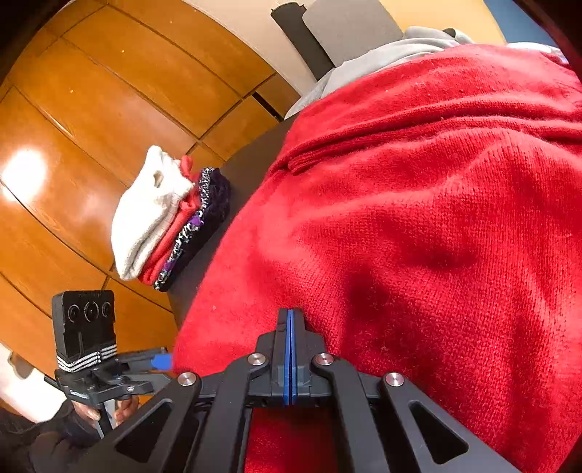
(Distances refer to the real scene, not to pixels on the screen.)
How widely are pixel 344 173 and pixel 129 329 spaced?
109.5 cm

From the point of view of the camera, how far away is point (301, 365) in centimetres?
8.2

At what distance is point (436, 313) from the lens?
0.250 ft

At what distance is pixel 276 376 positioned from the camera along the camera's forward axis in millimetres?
77

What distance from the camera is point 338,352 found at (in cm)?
10.3

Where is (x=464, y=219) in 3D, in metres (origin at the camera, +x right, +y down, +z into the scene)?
(0.080, -0.016, 0.079)

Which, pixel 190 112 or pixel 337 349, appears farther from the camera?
pixel 190 112

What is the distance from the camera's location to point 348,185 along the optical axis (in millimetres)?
151

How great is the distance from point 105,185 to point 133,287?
483 millimetres

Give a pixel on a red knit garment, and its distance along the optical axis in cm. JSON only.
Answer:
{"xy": [418, 218], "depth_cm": 9.5}

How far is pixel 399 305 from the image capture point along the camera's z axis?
0.297 feet

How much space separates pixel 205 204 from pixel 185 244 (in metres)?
0.083

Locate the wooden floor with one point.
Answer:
(91, 109)

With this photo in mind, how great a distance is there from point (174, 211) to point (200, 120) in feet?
2.756

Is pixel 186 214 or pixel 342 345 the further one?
pixel 186 214

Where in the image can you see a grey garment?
(363, 62)

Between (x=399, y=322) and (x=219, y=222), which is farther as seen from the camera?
(x=219, y=222)

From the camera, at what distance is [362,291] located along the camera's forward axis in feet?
0.358

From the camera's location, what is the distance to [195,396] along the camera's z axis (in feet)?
0.199

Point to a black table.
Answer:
(247, 164)

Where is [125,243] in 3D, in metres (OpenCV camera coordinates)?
(-0.337, -0.022, 0.367)
